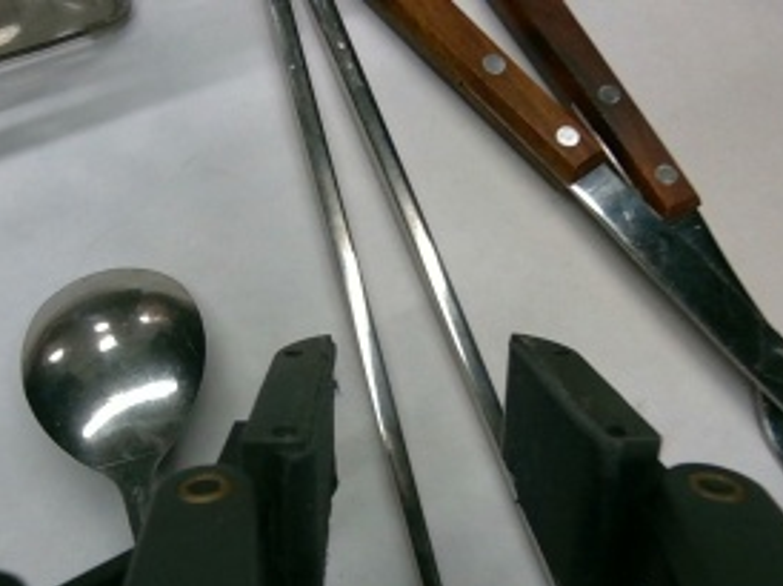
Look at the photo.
estimated width of the metal spoon at [112, 367] = 38 millimetres.
